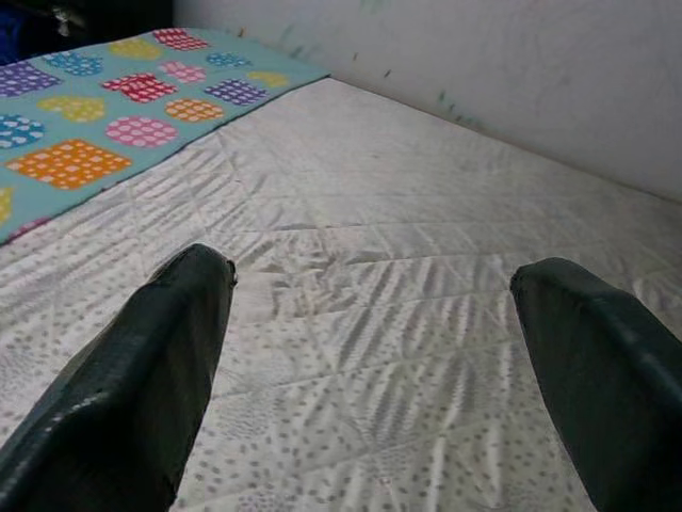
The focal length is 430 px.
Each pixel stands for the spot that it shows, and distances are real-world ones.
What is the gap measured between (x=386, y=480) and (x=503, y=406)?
0.607 feet

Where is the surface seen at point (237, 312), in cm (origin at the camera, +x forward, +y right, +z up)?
(53.9, -12.7, -7.3)

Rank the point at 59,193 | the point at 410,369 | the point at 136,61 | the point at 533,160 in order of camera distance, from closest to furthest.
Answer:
1. the point at 410,369
2. the point at 59,193
3. the point at 136,61
4. the point at 533,160

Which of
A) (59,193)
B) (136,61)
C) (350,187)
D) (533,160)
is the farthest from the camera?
(533,160)

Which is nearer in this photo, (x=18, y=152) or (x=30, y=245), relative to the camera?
(x=30, y=245)

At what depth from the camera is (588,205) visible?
1.04m

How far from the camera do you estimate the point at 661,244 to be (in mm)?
969

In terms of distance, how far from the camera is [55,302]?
1.613ft

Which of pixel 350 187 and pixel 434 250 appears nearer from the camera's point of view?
pixel 434 250

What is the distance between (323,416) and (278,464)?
68mm

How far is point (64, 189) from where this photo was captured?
25.65 inches

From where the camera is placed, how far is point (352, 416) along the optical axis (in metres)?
0.46

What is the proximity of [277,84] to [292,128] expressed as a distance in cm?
24.6

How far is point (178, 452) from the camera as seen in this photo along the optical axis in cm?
7.2

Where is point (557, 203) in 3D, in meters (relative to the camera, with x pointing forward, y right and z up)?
(1.009, 0.503, 0.114)

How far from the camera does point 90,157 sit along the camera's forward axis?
73.1 cm

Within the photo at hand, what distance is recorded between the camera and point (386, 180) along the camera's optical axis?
898 mm

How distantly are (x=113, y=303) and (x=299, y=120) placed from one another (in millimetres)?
673

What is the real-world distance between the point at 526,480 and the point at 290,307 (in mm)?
327

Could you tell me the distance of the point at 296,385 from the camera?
1.567 feet

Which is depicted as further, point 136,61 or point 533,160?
point 533,160

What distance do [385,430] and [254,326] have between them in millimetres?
192

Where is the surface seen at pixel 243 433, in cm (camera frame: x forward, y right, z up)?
(42.3, -9.4, -17.5)
